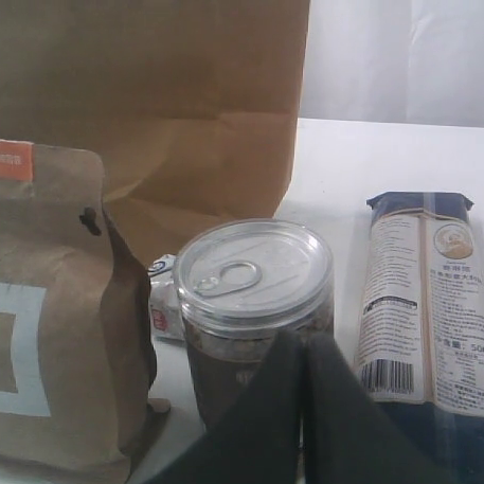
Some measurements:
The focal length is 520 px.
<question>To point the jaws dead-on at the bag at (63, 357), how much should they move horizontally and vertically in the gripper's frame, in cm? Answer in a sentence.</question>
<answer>Move the gripper 11.3 centimeters left and 7.1 centimeters down.</answer>
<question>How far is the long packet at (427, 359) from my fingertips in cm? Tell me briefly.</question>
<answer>22.1 centimeters.</answer>
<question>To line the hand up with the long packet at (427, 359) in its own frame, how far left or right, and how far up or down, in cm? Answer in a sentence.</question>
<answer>Shift 7.8 centimeters right and 11.4 centimeters down.</answer>
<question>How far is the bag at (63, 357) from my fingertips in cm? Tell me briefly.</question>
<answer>17.5 centimeters.</answer>
